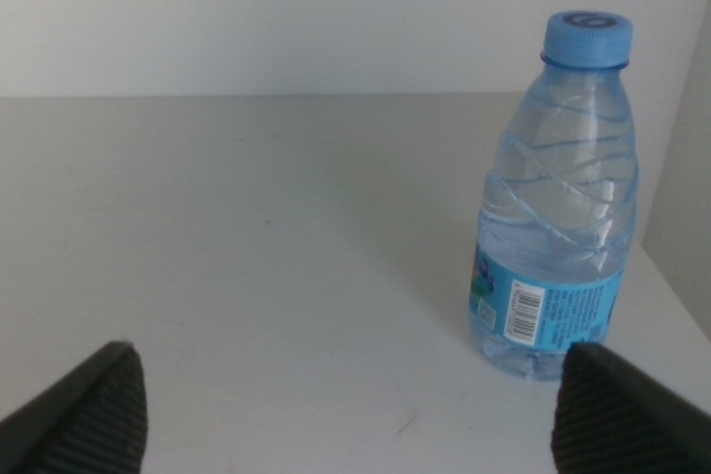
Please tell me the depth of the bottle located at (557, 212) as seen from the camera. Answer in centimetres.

Estimated at 27.2 cm.

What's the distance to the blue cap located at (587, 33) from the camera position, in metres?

Approximately 0.244 m.

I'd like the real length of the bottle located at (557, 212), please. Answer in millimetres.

It's 163 mm long.

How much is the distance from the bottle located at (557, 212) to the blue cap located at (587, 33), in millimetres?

Roughly 69 mm in a straight line.

